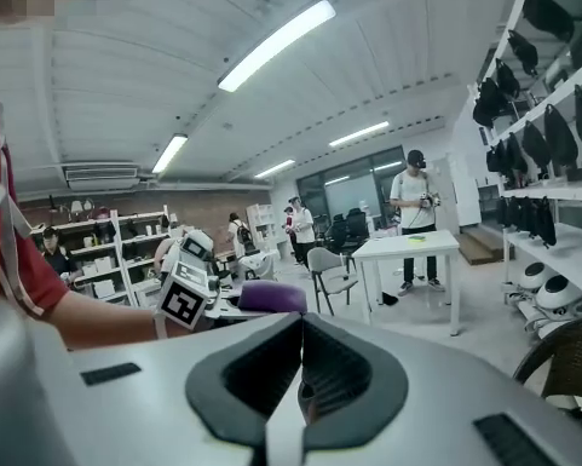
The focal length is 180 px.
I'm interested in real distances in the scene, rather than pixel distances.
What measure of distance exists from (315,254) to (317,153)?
3627 millimetres

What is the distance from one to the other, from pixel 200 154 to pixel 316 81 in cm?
262.2

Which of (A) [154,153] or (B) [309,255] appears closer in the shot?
(B) [309,255]

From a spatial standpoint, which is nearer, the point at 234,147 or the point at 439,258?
the point at 439,258

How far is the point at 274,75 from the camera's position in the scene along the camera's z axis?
70.03 inches

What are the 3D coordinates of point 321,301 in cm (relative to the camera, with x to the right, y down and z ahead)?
(39.4, 92.5, 233.3)

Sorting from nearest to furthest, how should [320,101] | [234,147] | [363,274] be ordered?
1. [363,274]
2. [320,101]
3. [234,147]

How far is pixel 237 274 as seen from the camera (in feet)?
15.58

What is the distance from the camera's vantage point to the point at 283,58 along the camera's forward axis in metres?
1.52

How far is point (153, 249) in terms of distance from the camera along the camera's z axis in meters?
3.10

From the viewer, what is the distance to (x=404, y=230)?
181.2 centimetres

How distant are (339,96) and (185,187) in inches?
145.85

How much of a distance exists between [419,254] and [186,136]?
2.90m

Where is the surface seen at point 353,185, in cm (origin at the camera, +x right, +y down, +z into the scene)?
(167.7, -126.6, 459.4)

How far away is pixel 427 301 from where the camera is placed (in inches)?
62.91

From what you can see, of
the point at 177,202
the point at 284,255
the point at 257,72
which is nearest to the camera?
the point at 257,72

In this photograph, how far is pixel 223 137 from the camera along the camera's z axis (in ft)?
9.81

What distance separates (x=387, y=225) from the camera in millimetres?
4591

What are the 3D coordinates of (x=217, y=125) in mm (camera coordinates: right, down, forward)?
(-1216, -1716, 2585)

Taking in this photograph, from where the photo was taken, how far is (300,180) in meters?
4.99

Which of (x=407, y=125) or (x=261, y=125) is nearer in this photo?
(x=261, y=125)

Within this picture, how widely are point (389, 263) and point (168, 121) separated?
170.36 inches

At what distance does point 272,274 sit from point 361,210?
10.782 feet
